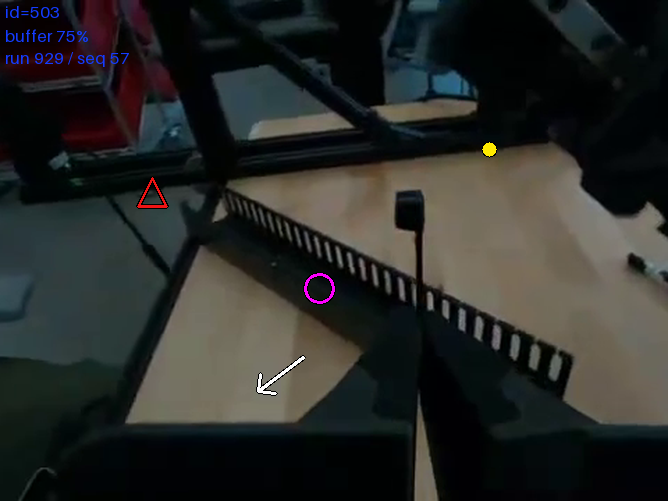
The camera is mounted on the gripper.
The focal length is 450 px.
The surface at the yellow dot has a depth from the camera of 566 millimeters.
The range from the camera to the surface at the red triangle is 640 millimeters.
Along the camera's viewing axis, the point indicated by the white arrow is 339 millimeters out.
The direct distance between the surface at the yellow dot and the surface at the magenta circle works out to 334 millimeters.
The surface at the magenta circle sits 365 millimeters from the camera.
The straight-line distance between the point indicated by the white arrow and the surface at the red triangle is 402 millimeters.
